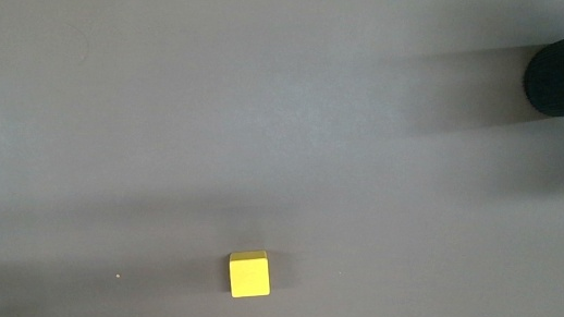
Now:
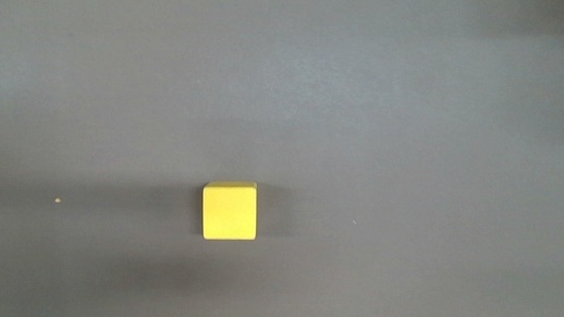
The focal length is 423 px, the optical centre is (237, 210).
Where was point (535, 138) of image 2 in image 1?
[466, 200]
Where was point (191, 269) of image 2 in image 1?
out of view
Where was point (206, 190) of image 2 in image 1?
[230, 263]
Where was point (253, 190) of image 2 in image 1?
[264, 259]
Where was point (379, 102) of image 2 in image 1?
[351, 185]
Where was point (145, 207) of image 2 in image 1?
[184, 276]
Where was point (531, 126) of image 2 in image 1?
[463, 192]
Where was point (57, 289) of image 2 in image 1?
out of view
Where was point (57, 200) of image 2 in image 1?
[117, 276]
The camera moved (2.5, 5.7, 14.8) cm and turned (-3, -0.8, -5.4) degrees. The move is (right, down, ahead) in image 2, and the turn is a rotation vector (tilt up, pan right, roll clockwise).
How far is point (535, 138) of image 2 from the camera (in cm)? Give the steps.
Same point in image 1: (466, 200)
Lens distortion: small
Without the rotation = (466, 200) rotated by (3, 0.8, 5.4) degrees = (475, 200)
Disparity in y = 200 - 138 = 62 px
Pixels from centre = 200 - 210 = -10 px
Depth = (focal length · move down - pixels from centre · move ahead) / disparity = (423 · 5.7 - (-10) · 14.8) / 62 = (2411.1 - (-148)) / 62 = 2559.1 / 62 = 41.3 cm
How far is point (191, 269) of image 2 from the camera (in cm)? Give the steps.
Same point in image 1: out of view, so can't triangulate
Estimated depth ≈ 45.8 cm
